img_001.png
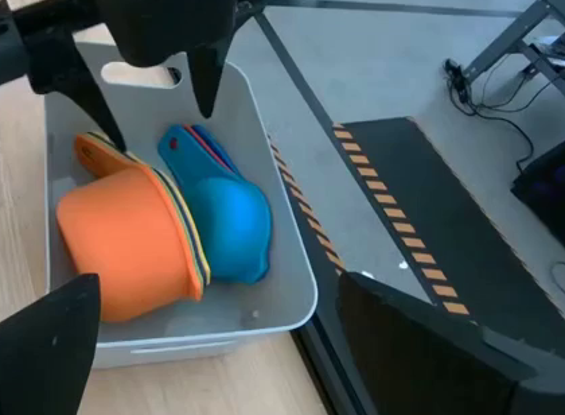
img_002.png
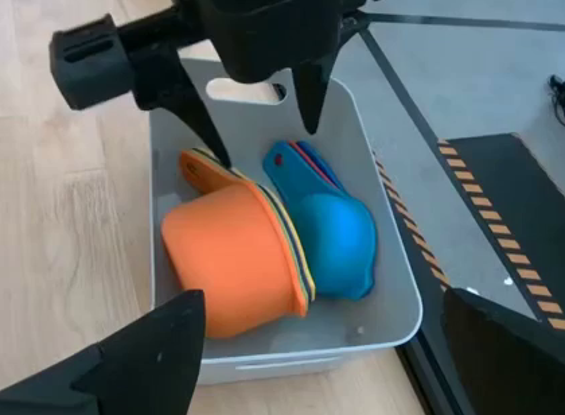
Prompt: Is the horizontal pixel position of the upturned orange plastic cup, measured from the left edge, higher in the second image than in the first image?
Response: Yes.

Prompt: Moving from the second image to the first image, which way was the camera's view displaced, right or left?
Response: Right.

